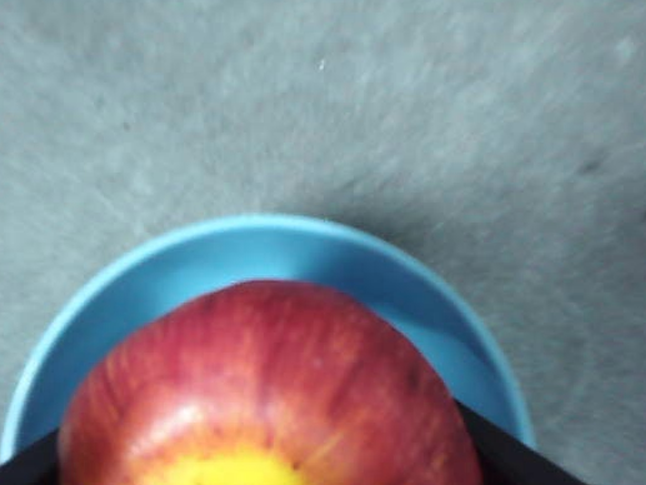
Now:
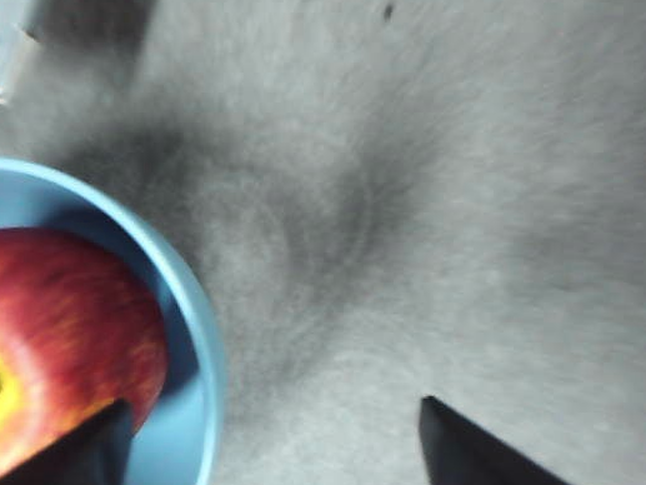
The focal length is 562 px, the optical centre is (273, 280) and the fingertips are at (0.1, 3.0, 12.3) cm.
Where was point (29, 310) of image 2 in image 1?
[400, 434]
